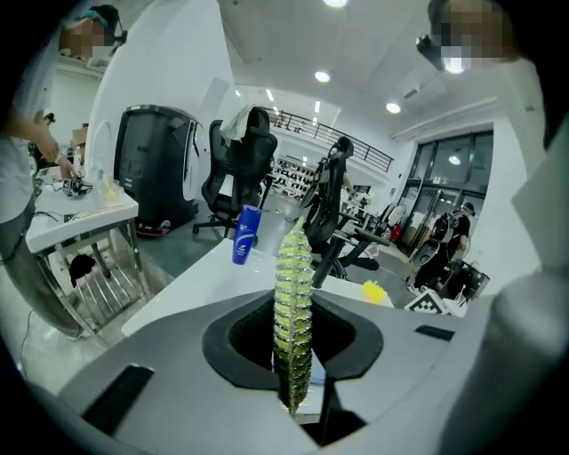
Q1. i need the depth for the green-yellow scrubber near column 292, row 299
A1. 80 millimeters, roughly.

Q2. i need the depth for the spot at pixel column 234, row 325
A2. 59 millimeters, roughly.

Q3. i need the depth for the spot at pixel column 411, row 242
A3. 3250 millimeters, roughly.

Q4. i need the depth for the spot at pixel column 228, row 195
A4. 957 millimeters, roughly.

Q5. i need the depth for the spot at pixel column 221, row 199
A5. 972 millimeters, roughly.

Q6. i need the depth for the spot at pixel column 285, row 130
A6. 4881 millimeters, roughly.

